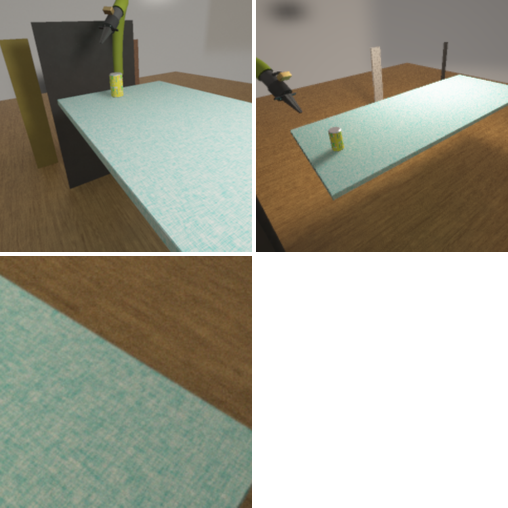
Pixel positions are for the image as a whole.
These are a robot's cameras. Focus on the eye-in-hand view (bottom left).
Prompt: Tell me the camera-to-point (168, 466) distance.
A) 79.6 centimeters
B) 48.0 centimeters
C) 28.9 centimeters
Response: B)

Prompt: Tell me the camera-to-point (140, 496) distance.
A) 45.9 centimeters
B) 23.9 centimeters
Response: A)

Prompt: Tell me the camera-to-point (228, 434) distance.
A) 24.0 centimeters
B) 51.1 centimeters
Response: B)

